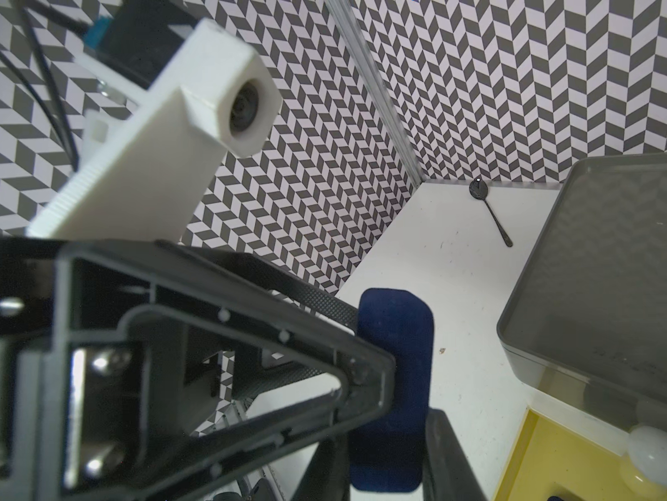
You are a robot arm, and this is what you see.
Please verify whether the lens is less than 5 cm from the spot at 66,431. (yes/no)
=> No.
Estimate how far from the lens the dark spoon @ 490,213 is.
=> Judging by eye, the dark spoon @ 490,213 is 52.7 cm from the camera.
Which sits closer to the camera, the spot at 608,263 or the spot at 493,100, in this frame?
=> Of the spot at 493,100 and the spot at 608,263, the one nearer the lens is the spot at 608,263.
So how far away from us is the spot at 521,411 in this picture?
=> Relative to the camera, the spot at 521,411 sits at a depth of 31.7 cm.
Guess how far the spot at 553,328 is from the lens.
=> Looking through the camera, the spot at 553,328 is about 17.7 cm away.
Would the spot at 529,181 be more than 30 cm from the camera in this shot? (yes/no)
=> Yes.
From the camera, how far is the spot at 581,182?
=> The estimated depth of the spot at 581,182 from the camera is 23.0 cm.
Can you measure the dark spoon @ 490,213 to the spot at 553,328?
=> distance from the dark spoon @ 490,213 to the spot at 553,328 is roughly 40.3 cm
